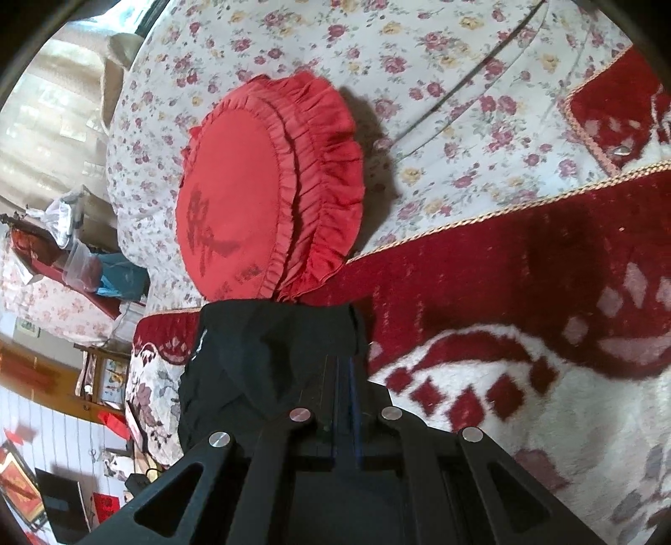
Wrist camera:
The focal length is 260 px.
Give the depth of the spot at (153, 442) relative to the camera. 479 millimeters
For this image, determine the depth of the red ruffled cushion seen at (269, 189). 258 millimeters
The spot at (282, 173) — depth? 246 millimeters
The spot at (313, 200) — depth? 260 millimeters
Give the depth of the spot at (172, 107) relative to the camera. 305 millimeters
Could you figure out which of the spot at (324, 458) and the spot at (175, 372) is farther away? the spot at (175, 372)
